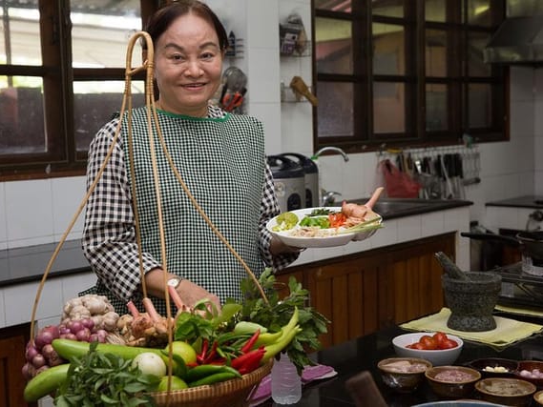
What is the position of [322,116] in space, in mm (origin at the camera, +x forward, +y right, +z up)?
(4894, 314, 540)

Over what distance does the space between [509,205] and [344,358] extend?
406cm

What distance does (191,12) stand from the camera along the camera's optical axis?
1914mm

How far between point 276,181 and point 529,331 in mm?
1710

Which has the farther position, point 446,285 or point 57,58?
point 57,58

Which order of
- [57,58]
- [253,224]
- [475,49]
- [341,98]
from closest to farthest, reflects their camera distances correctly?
[253,224] < [57,58] < [341,98] < [475,49]

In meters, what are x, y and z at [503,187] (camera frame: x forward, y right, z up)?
(6.18, 1.82, 0.13)

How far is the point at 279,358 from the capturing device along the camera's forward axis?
4.99ft

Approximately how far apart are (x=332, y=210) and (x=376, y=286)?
1.99 m

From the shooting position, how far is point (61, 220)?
3.48m

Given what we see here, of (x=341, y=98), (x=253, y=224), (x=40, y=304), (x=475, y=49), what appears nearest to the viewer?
(x=253, y=224)

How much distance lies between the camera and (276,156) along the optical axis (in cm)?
395

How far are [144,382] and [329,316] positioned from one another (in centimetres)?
282

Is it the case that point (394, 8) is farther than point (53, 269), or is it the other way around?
point (394, 8)

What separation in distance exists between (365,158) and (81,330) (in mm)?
3802

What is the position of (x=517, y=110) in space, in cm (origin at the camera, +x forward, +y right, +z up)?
(631, 197, 75)

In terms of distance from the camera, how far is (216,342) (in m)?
1.31

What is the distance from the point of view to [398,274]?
4.35 meters

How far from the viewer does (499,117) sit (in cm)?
627

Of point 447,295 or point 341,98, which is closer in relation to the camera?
point 447,295

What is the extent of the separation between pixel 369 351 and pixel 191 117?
2.55 feet

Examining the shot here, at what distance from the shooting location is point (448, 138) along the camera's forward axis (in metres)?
5.74

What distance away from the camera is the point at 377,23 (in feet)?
16.9
